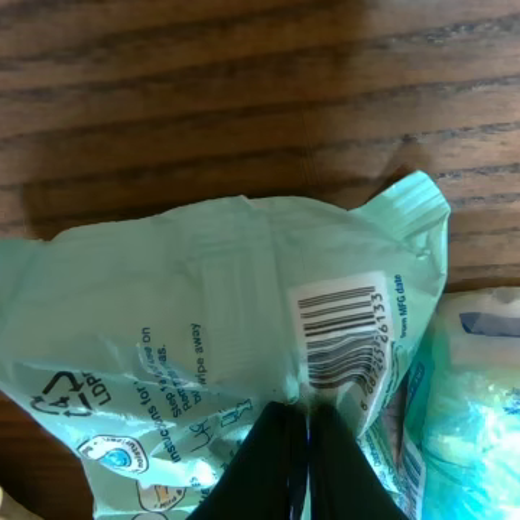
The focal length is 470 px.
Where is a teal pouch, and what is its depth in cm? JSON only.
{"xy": [224, 305], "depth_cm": 8.2}
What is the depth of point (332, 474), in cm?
6.5
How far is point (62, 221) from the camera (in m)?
0.089
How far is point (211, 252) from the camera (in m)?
0.083
